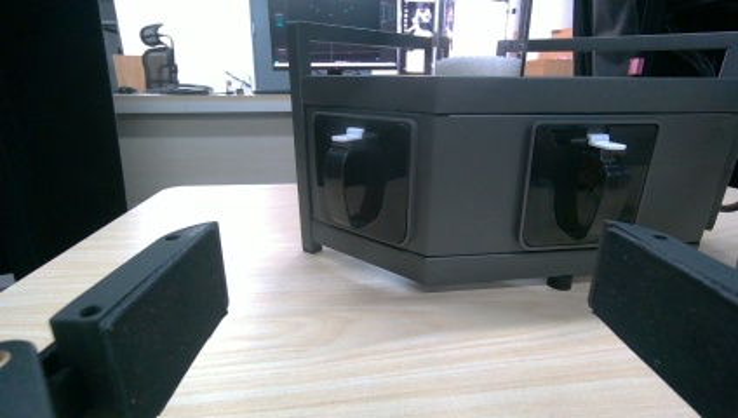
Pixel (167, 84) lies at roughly 265 cm from the camera.
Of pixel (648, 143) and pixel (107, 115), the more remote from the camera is pixel (107, 115).
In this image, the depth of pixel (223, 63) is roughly 278 cm.
